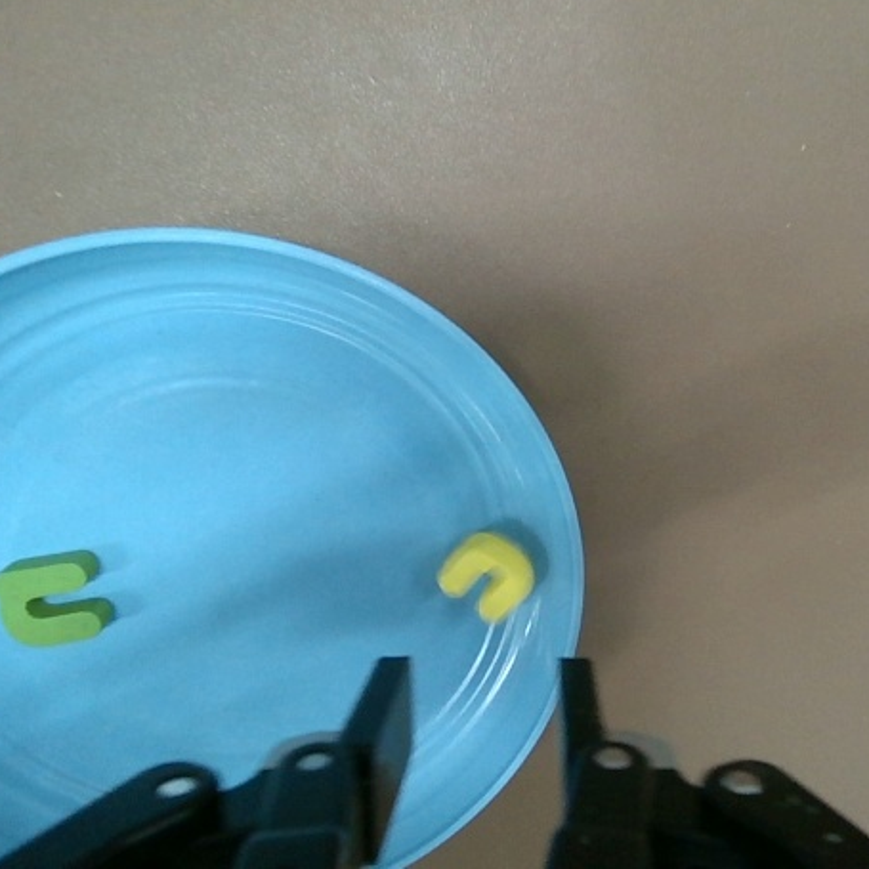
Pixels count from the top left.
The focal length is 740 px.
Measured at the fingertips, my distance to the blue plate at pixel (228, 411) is 10.2 cm.
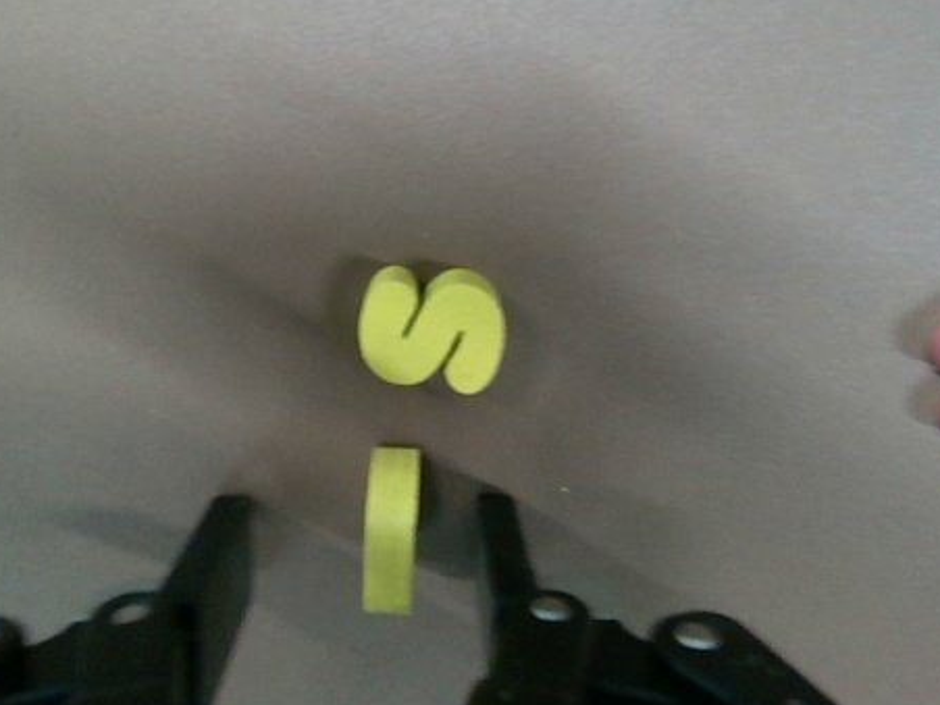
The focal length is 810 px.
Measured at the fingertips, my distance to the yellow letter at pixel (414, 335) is 5.5 cm.
